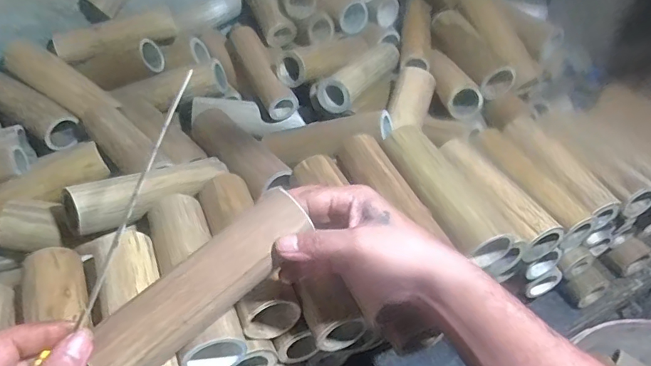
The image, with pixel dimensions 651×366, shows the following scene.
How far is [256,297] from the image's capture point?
1.327 feet

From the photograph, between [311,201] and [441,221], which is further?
[441,221]

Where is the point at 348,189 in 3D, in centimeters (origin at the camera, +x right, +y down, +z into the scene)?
(1.8, 0.5, 36.0)

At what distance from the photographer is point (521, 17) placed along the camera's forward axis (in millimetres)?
770

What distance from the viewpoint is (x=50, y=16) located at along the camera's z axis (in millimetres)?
710

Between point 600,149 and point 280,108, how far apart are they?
1.451 ft

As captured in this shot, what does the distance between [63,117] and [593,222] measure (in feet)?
2.281

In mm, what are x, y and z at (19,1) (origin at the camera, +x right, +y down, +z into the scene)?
(-452, -269, 685)

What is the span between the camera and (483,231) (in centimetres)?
44.5

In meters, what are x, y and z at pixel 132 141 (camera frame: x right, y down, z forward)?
(-0.239, -0.052, 0.575)

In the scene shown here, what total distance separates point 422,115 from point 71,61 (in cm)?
53.6

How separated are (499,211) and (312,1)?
1.446ft

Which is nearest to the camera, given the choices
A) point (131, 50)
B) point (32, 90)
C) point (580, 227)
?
point (580, 227)

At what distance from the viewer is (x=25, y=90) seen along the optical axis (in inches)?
25.99

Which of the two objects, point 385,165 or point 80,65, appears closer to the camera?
point 385,165

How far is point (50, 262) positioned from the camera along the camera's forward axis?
1.338 feet

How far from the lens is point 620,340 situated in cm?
69.4

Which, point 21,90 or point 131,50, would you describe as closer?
point 21,90

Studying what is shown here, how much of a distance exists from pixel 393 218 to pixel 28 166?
0.511 meters

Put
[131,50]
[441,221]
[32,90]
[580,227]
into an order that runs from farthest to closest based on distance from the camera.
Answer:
[131,50], [32,90], [580,227], [441,221]

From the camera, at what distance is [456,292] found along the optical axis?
0.334 metres

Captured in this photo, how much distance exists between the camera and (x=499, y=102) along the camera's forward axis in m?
0.699

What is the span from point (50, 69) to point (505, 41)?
26.91 inches
